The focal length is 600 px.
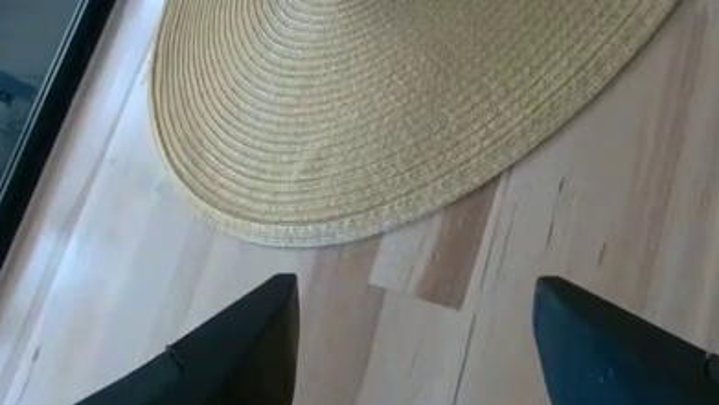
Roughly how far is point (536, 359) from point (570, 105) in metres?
0.088

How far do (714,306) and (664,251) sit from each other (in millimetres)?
20

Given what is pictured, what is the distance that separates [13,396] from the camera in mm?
387

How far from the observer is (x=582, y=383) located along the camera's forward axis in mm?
86

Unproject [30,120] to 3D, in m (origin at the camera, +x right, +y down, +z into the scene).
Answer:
(-0.278, -0.069, 0.508)

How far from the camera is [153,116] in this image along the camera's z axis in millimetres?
388

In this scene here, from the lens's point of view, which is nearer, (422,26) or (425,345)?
(425,345)

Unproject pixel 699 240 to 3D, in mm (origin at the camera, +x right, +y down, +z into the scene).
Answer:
(98, 11, 169)

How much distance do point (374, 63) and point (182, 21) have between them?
0.194 metres

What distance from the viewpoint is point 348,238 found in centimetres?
25.2

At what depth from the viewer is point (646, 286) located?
0.174 m

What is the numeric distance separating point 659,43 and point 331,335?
16.1 centimetres

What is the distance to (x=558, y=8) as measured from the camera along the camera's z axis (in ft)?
0.732

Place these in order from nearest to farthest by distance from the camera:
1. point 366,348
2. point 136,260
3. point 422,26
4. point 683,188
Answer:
point 683,188 → point 366,348 → point 422,26 → point 136,260

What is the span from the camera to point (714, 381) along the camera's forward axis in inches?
2.60

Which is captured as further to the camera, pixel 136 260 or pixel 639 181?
pixel 136 260

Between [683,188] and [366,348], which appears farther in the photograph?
[366,348]

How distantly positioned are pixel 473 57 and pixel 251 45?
15.7 cm

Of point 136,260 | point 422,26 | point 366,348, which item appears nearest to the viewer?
point 366,348

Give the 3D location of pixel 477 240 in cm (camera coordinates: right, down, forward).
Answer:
(4.3, 1.4, 21.4)

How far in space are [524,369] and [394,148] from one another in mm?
105

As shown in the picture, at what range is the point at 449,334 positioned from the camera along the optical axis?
0.686 ft

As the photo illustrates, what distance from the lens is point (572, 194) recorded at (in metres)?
0.197
